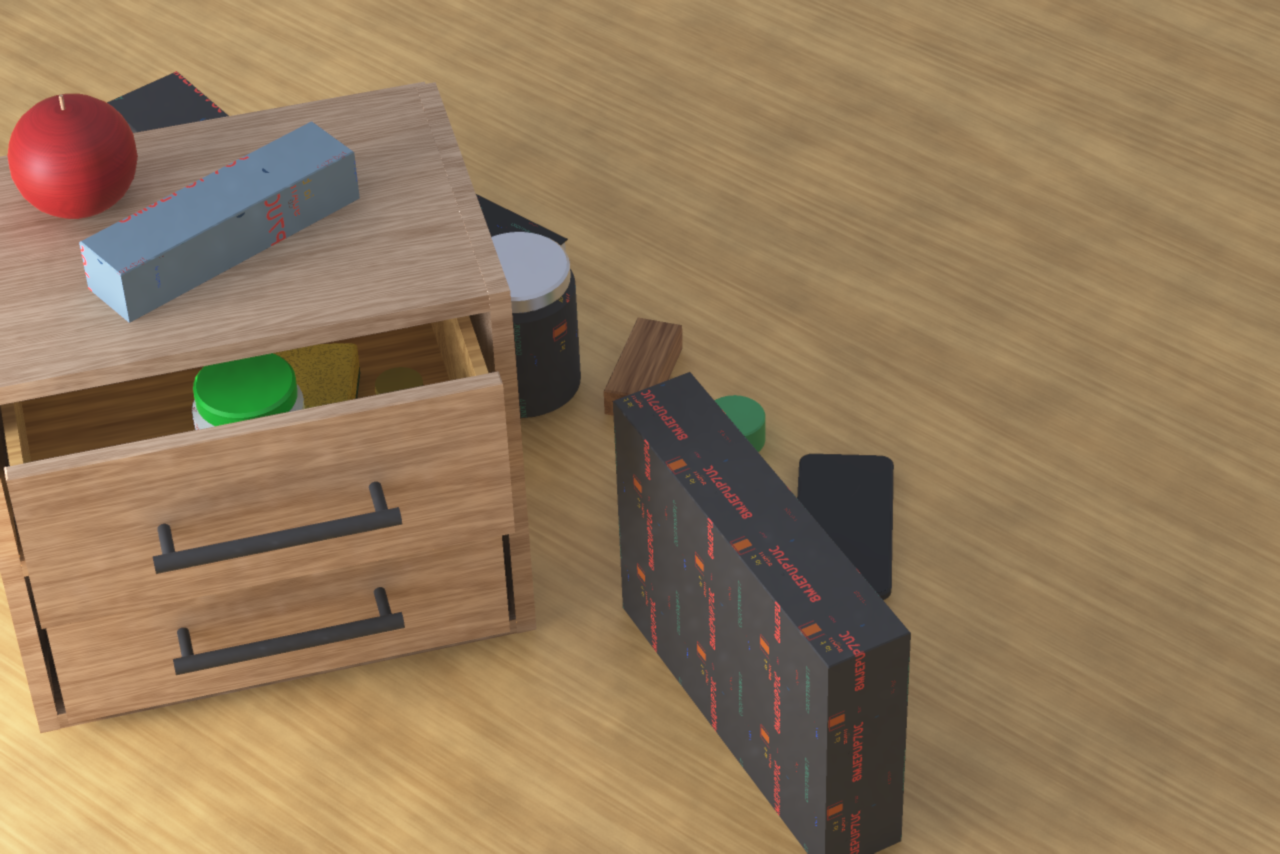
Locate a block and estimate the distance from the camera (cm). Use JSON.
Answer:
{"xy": [644, 359], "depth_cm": 222.5}

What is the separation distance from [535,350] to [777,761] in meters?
0.414

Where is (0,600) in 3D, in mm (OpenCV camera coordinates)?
(-447, 121, 2096)

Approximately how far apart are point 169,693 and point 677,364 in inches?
19.16

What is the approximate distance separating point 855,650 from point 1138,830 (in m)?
0.269

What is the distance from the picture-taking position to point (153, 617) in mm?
1944

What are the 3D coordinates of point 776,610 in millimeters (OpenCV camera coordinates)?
(82, 111, 1806)

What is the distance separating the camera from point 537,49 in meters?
2.563

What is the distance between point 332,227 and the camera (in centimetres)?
190.6

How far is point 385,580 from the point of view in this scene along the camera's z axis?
6.481 ft

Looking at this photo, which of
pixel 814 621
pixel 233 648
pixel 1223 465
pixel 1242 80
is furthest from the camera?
pixel 1242 80

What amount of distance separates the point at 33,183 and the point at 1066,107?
3.133 feet

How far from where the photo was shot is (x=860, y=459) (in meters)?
2.163

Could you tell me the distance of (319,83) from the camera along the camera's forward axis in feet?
8.319

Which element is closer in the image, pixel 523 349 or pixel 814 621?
pixel 814 621

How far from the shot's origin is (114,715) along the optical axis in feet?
6.597

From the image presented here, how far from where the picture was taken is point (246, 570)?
6.113 feet

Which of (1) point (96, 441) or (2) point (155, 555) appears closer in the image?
(2) point (155, 555)
